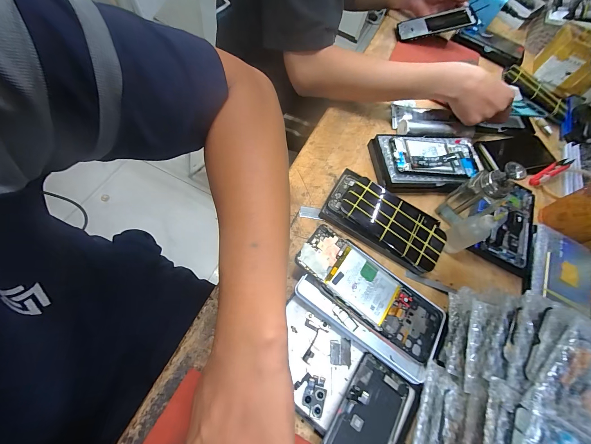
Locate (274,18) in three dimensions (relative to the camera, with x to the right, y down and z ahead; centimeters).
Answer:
(-3.5, -34.9, 46.2)

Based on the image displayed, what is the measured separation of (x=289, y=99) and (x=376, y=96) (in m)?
0.20

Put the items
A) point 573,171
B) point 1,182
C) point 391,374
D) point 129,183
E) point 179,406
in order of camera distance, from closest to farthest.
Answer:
point 1,182 < point 179,406 < point 391,374 < point 573,171 < point 129,183

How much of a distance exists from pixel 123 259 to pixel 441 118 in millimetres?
620

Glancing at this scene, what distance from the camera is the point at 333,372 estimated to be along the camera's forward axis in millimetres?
322

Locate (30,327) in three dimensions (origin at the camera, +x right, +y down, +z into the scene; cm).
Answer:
(-35.9, 14.2, 36.4)

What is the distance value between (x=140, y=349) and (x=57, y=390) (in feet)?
0.33

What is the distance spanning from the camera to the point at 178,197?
1.14 meters

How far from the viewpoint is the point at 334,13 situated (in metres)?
0.43

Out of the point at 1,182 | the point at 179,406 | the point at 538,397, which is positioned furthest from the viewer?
the point at 179,406

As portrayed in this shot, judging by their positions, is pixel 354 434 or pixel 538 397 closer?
pixel 538 397

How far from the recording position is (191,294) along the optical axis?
0.48 m

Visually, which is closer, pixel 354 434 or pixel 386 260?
pixel 354 434

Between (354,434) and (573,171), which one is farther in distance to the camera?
(573,171)

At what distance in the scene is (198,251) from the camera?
1103 millimetres

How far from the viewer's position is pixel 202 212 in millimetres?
1152

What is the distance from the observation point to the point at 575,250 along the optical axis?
1.399ft

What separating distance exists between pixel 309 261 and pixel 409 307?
0.14 meters

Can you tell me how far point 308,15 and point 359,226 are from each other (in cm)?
35.0

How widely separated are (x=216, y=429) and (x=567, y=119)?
33.18 inches

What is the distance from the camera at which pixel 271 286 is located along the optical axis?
0.696ft

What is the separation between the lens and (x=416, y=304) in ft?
1.18

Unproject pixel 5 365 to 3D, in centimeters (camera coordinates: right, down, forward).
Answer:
(-36.1, 17.8, 33.5)
